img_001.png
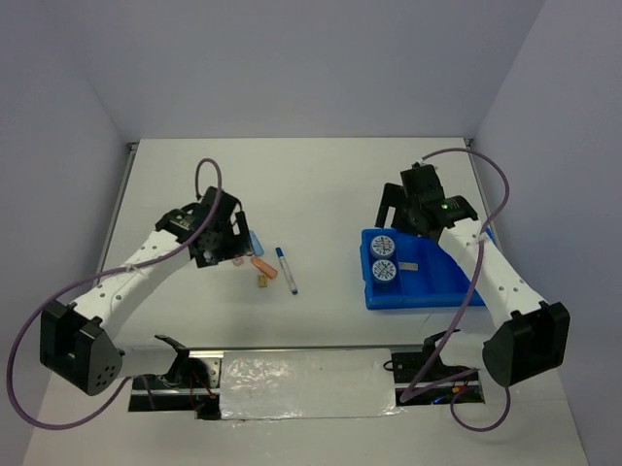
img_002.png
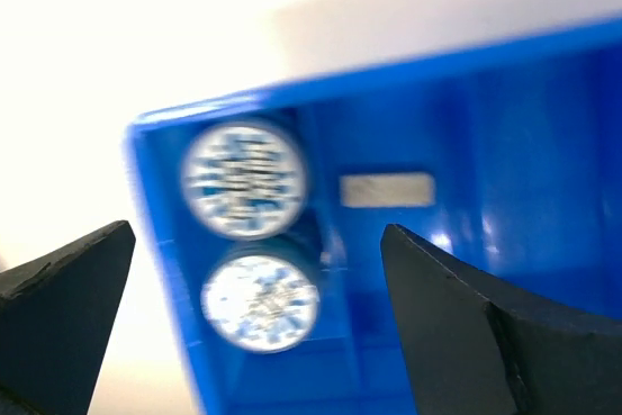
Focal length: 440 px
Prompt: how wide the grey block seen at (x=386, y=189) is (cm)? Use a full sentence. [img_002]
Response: The estimated width of the grey block seen at (x=386, y=189) is 2.2 centimeters.

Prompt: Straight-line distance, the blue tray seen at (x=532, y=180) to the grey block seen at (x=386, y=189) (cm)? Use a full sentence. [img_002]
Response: The estimated distance from the grey block seen at (x=386, y=189) to the blue tray seen at (x=532, y=180) is 9.1 centimeters.

